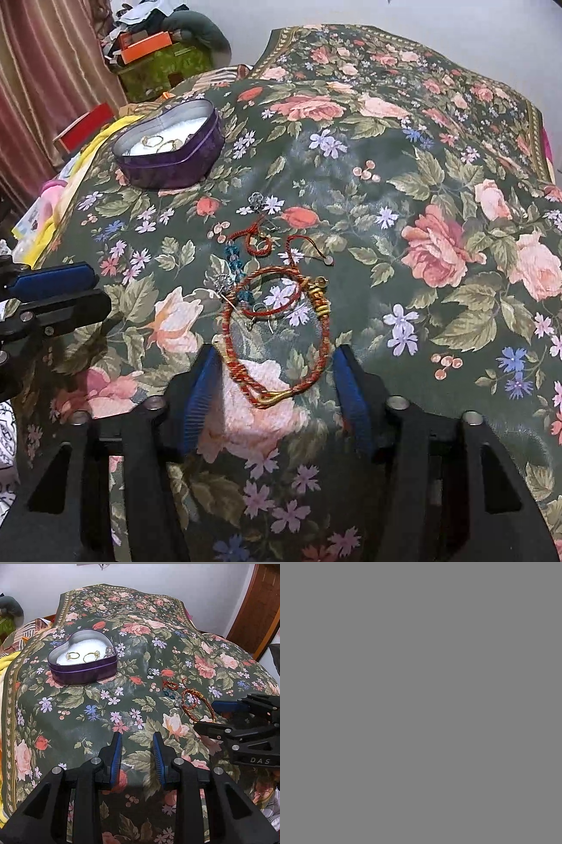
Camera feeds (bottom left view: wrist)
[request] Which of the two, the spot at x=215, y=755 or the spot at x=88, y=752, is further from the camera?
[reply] The spot at x=215, y=755.
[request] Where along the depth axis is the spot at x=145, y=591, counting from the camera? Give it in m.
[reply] 1.069 meters.
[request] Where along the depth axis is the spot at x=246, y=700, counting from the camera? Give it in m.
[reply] 0.143 meters.
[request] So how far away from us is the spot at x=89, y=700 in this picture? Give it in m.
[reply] 0.152 meters.
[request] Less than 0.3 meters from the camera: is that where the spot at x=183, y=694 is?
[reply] Yes.
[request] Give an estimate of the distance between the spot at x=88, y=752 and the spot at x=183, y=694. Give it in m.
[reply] 0.144 meters.
